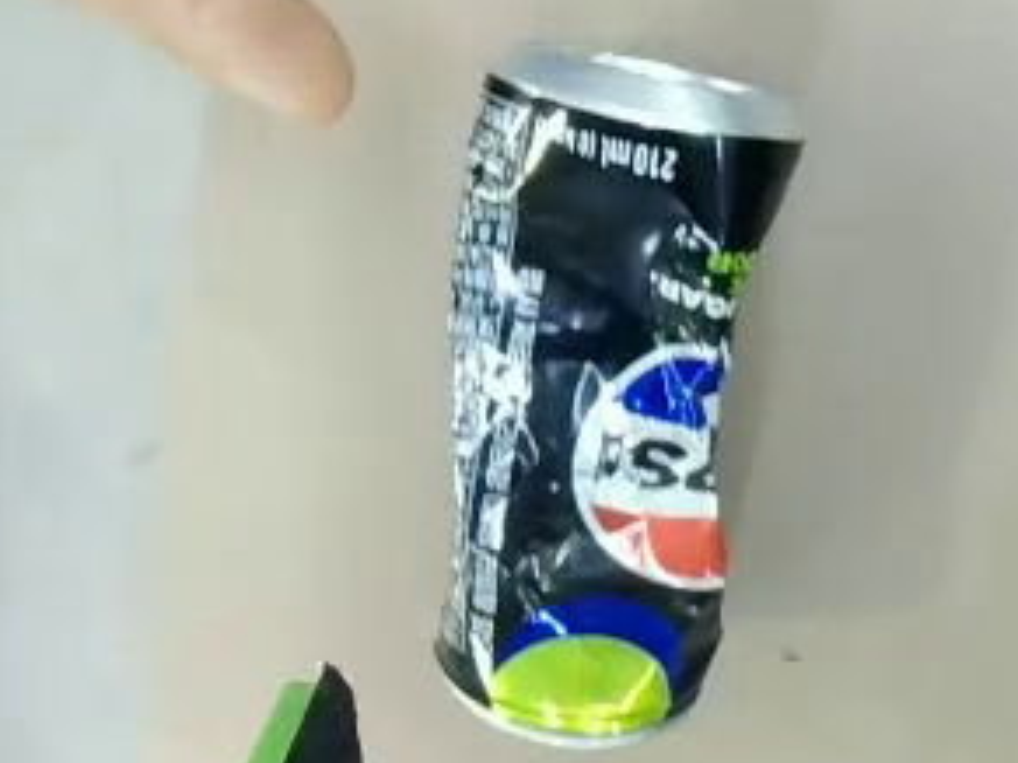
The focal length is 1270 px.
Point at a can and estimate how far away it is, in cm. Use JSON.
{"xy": [627, 180], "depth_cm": 18.2}
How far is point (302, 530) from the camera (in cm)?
26.8
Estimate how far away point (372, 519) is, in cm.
26.4
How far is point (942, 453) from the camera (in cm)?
23.4
